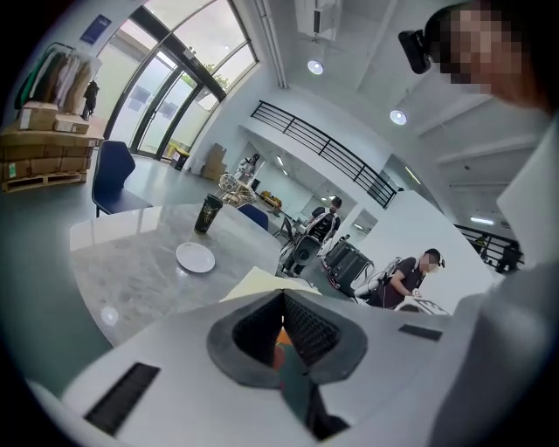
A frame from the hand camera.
The surface at (230, 182) is how far from the plate at (195, 257)? Give it in cm.
235 centimetres
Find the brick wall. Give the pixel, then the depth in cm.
There isn't a brick wall in this view.
